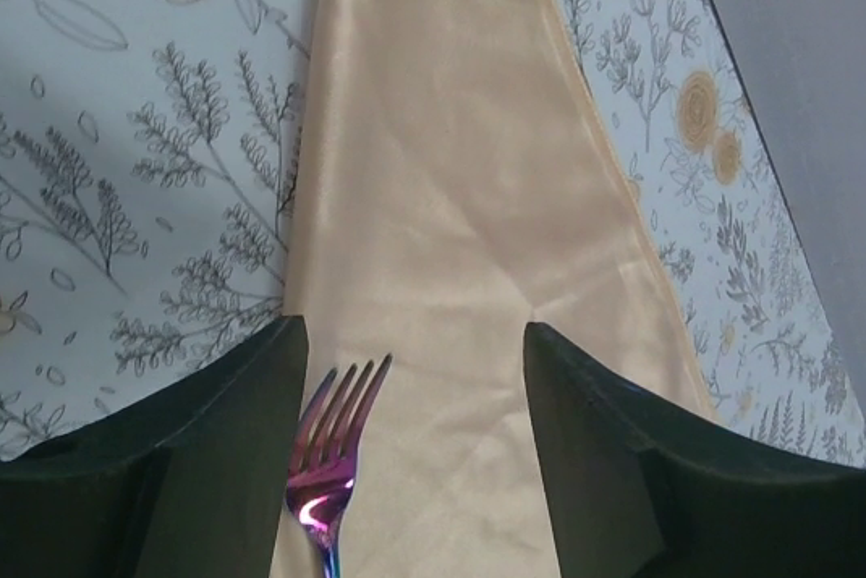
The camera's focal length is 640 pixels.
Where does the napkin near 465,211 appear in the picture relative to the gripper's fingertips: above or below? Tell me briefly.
The napkin near 465,211 appears above the gripper's fingertips in the picture.
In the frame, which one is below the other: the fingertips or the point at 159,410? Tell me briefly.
The point at 159,410 appears below the fingertips in the frame.
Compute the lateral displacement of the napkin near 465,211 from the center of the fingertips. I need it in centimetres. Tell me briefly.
It comes to 1.8 cm to the right.
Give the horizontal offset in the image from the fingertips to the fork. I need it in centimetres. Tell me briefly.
Estimate: 2.8 cm to the left.
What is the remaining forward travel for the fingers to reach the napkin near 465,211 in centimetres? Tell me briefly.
Still 7.6 cm.
